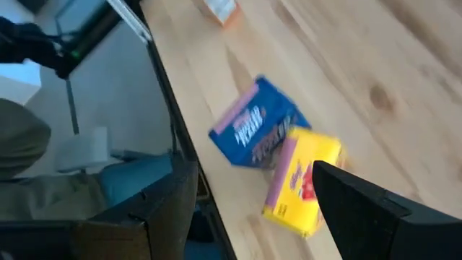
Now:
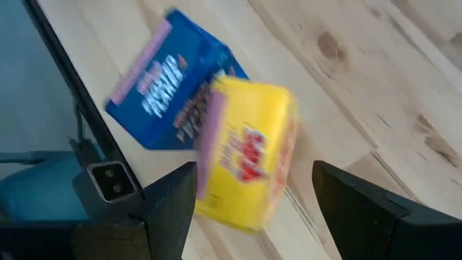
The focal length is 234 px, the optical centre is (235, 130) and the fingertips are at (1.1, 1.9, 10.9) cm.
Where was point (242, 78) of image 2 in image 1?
[304, 126]
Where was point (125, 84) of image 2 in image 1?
[225, 121]
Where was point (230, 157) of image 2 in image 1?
[295, 181]
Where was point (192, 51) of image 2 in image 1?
[270, 105]
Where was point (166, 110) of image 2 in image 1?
[249, 141]
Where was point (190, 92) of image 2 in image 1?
[266, 131]
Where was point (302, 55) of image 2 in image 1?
[354, 101]
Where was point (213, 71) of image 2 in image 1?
[282, 118]
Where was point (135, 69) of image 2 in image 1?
[232, 112]
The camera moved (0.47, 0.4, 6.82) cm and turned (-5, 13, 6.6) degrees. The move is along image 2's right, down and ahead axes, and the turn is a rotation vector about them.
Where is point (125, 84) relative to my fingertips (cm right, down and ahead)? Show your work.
Match in image 1: (225, 121)
Lens distortion: small
With the camera's turn undone = (225, 121) rotated by (5, -13, -6.6) degrees = (168, 104)
Parallax in x = 168 - 125 = 43 px
Pixels from centre = 168 - 235 = -67 px
Depth = (focal length · move right - pixels from centre · move ahead) / parallax = (234 · 0.47 - (-67) · 6.82) / 43 = (109.98 - (-456.94)) / 43 = 566.92 / 43 = 13.2 cm
Right of the camera = (x - centre x) · depth / focal length = (125 - 235) · 13.2 / 234 = -6.2 cm
Down from the camera = (y - centre y) · depth / focal length = (84 - 130) · 13.2 / 234 = -2.6 cm
Offset = (right, down, depth) - fingertips = (-6.2, -2.6, 13.2) - (1.1, 1.9, 10.9) = (-7.3, -4.5, 2.3) cm
Would the fingertips close on that exact spot? no
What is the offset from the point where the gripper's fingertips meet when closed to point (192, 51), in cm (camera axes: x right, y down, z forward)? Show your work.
Match in image 1: (270, 105)
Lens distortion: small
With the camera's turn undone = (270, 105) rotated by (5, -13, -6.6) degrees = (212, 83)
Parallax in y = 83 - 51 = 32 px
Pixels from centre = 83 - 130 = -47 px
Depth = (focal length · move down - pixels from centre · move ahead) / parallax = (234 · 0.4 - (-47) · 6.82) / 32 = (93.6 - (-320.54)) / 32 = 414.14 / 32 = 12.9 cm
Right of the camera = (x - centre x) · depth / focal length = (192 - 235) · 12.9 / 234 = -2.4 cm
Down from the camera = (y - centre y) · depth / focal length = (51 - 130) · 12.9 / 234 = -4.4 cm
Offset = (right, down, depth) - fingertips = (-2.4, -4.4, 12.9) - (1.1, 1.9, 10.9) = (-3.5, -6.3, 2.0) cm
Would the fingertips close on that exact spot? no
